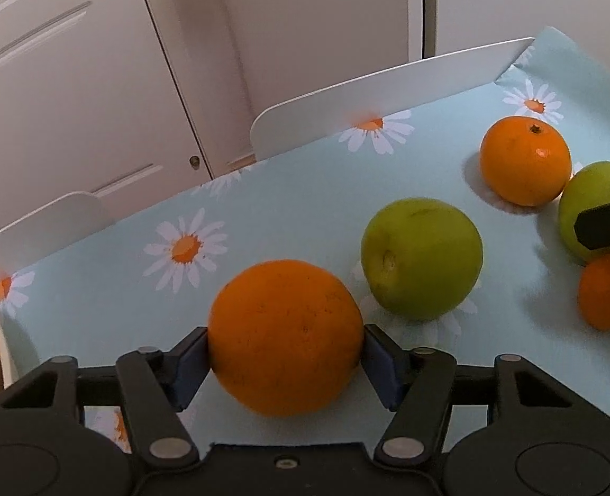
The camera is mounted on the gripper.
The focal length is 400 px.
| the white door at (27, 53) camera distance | 74.4 cm |
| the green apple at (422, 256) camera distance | 14.9 cm |
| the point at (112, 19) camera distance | 79.9 cm |
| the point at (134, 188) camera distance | 120.7 cm |
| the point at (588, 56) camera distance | 22.9 cm |
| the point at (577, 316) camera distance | 16.5 cm |
